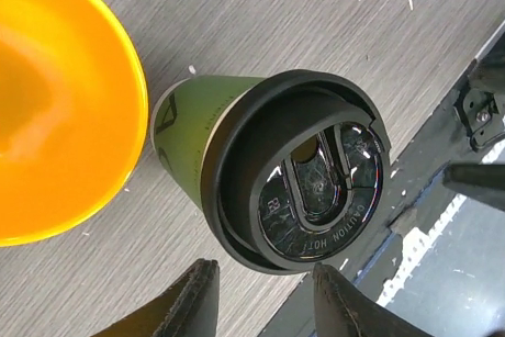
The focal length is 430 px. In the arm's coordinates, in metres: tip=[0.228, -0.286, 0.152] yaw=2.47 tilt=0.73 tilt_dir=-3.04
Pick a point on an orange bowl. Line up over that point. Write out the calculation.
Orange bowl: at (35, 108)
Where the gripper would land: (230, 241)
Error right in the image ≈ -0.050 m
Error up in the image ≈ 0.043 m
Image right, in the arm's axes = (cos(yaw), sin(yaw)) = (cos(2.47), sin(2.47)) = (-0.783, 0.622)
Image up, in the arm's axes = (-sin(yaw), cos(yaw)) = (-0.622, -0.783)
Move = error right × image right + error up × image up = -0.050 × (-0.783, 0.622) + 0.043 × (-0.622, -0.783) = (0.012, -0.065) m
Goal = tip + move = (0.228, -0.286) + (0.012, -0.065) = (0.240, -0.351) m
Length of the move = √(0.012² + (-0.065)²) = 0.066 m
Lined up before the move (within 0.02 m)? 0.066 ≥ 0.02, so no
